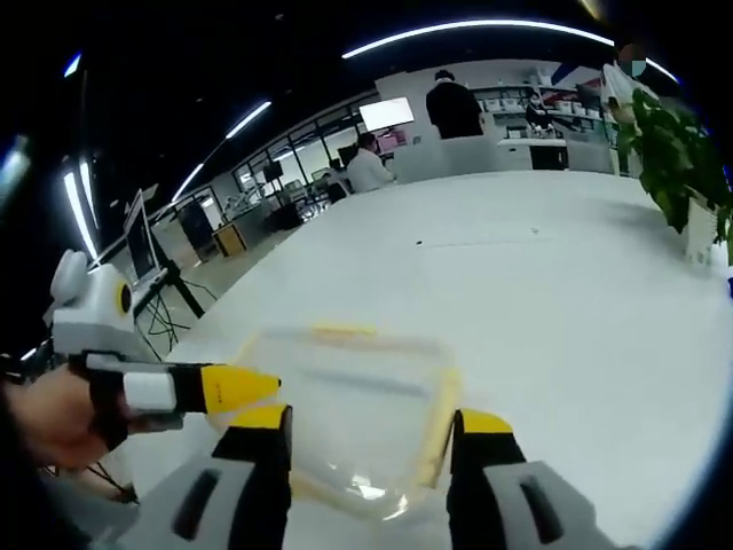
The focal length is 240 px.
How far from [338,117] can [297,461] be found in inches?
237.21

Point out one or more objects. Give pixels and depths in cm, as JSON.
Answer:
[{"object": "lit screen", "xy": [385, 112], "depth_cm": 223.5}]

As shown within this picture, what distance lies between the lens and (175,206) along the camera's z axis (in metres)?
4.269

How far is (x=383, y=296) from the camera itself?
32.1 cm

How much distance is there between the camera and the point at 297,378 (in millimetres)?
244

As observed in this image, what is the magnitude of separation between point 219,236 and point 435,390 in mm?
5396

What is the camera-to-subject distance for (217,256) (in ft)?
17.040

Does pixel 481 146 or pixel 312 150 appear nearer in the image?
pixel 481 146

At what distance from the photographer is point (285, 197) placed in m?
4.787

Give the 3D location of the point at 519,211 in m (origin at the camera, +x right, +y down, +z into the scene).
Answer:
(0.308, -0.168, 0.403)

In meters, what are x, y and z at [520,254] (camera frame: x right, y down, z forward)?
(0.215, -0.054, 0.290)

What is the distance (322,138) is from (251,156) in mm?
2009

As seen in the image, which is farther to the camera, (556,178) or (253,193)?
(253,193)

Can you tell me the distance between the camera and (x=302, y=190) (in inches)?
192.38

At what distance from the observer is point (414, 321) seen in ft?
0.857

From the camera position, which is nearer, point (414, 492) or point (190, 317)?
point (414, 492)

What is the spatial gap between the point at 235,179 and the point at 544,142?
6618 mm

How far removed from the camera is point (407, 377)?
203 mm
